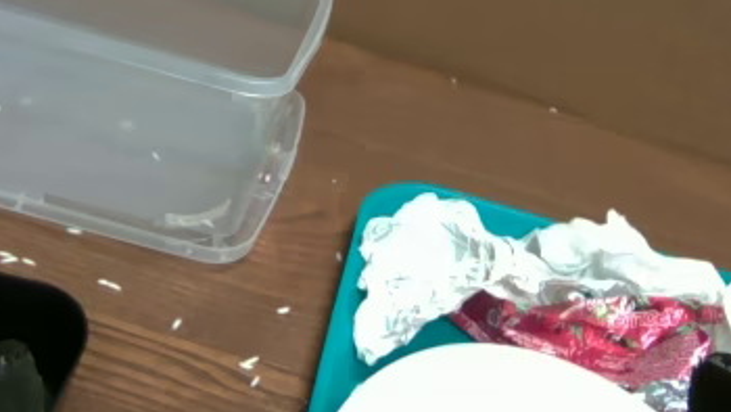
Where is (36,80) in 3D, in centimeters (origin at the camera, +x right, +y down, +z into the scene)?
(-14.7, -5.6, 29.9)

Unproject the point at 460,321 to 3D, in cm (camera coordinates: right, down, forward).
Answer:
(4.7, 5.6, 34.2)

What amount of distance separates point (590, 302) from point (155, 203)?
0.737 ft

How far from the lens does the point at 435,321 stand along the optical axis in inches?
13.73

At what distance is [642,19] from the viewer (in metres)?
0.56

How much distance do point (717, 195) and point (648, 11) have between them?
0.16 meters

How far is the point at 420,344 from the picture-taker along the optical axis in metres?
0.34

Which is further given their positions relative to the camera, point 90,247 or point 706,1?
point 706,1

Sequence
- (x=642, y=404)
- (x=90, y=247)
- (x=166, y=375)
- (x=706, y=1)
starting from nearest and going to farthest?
(x=166, y=375), (x=642, y=404), (x=90, y=247), (x=706, y=1)

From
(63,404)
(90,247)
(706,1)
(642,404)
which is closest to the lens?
(63,404)

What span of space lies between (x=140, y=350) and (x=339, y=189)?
0.558 ft

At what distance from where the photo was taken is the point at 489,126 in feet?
1.82

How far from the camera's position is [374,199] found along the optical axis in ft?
1.30

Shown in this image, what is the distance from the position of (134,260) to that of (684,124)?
499 millimetres

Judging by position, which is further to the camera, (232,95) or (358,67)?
(358,67)

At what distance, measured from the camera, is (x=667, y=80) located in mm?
589

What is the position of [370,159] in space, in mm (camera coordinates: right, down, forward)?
(4, -32, 465)

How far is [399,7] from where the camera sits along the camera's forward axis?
590 millimetres

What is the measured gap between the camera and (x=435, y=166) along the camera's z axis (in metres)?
0.48

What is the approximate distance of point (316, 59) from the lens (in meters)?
0.57

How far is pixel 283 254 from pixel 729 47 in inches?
17.15

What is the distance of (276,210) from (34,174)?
0.13 m

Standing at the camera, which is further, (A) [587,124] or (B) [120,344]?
(A) [587,124]
